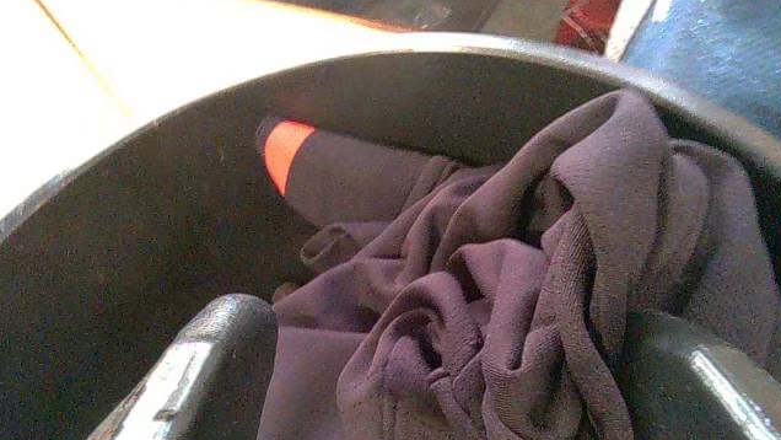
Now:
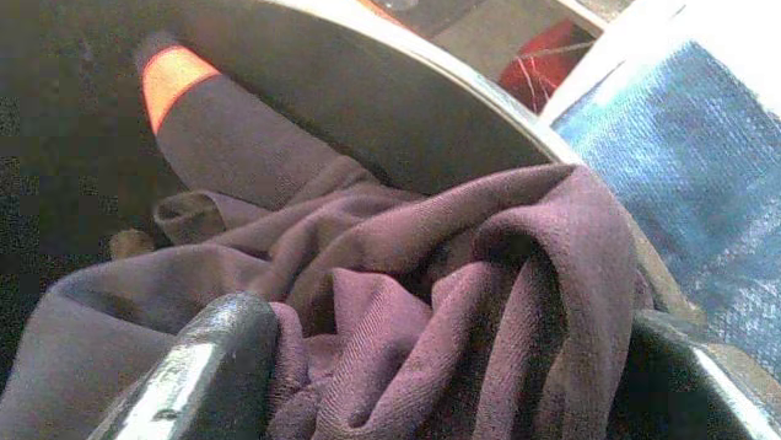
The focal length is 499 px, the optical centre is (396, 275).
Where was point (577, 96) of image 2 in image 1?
[636, 23]
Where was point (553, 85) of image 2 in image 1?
[605, 25]
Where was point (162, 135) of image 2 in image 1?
[289, 194]
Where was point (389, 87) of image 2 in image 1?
[453, 85]
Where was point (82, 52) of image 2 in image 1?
[219, 157]
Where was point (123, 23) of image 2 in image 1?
[240, 122]
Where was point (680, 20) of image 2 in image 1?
out of view
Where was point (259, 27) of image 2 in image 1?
[336, 82]
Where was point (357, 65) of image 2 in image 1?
[421, 78]
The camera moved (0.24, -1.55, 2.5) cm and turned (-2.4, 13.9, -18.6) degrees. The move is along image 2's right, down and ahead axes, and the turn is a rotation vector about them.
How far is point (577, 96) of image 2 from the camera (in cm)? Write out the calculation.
Match in image 1: (636, 23)
Lens distortion: small
With the camera's turn undone = (636, 23) rotated by (2.4, -13.9, 18.6) degrees = (568, 87)
Parallax in x = 568 − 577 = -9 px, too small to triangulate
Depth ≈ 37.5 cm
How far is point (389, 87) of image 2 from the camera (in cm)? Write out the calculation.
Match in image 1: (453, 85)
Lens distortion: small
With the camera's turn undone = (453, 85) rotated by (2.4, -13.9, 18.6) degrees = (395, 72)
Parallax in y = 72 − 87 = -15 px
Pixels from centre = 72 − 275 = -203 px
Depth = (focal length × move down − pixels from centre × move ahead) ÷ parallax = (499 × (-1.55) − (-203) × 2.5) ÷ (-15) = (-773.45 − (-507.5)) ÷ (-15) = -265.95 ÷ (-15) = 17.7 cm
